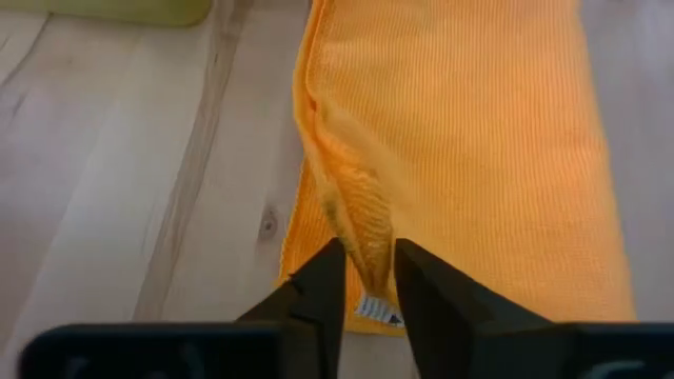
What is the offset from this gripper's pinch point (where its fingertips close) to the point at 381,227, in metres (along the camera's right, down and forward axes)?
(0.004, -0.007, 0.006)

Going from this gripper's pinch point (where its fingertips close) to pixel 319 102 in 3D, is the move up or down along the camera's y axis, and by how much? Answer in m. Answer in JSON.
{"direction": "up", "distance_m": 0.059}

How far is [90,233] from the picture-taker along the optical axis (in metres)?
0.149

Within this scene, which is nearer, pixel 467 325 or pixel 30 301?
pixel 467 325

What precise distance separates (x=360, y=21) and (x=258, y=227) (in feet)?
0.380

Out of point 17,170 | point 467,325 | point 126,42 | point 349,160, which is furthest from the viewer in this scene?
point 126,42

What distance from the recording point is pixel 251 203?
0.158 meters

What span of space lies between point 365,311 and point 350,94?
0.096 metres

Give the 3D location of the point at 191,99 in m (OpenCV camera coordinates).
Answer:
(-0.077, -0.048, 0.176)

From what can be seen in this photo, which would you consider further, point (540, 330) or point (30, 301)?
point (30, 301)

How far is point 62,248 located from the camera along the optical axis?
0.479 feet

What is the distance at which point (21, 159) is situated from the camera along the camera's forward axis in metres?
0.159

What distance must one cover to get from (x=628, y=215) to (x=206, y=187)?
20.4cm

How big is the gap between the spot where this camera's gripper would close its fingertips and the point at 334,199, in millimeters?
23

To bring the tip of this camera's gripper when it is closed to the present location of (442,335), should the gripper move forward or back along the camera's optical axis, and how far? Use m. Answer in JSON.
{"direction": "back", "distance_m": 0.042}

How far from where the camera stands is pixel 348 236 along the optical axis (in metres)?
0.113

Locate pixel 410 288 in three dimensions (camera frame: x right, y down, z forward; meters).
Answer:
(0.018, 0.024, 0.086)

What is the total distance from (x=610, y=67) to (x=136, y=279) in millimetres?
275

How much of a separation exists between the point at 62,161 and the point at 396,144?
0.157 metres

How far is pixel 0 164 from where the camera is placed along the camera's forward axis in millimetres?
158

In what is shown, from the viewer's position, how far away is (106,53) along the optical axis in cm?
18.3

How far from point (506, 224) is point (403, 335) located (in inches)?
2.46

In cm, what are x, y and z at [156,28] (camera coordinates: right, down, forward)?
(-10.4, -9.3, 19.1)

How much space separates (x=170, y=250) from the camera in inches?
5.84

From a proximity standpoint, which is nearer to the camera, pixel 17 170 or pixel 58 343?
pixel 58 343

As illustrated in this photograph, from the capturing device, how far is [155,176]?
0.160 metres

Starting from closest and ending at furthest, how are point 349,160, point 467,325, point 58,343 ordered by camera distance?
1. point 58,343
2. point 467,325
3. point 349,160
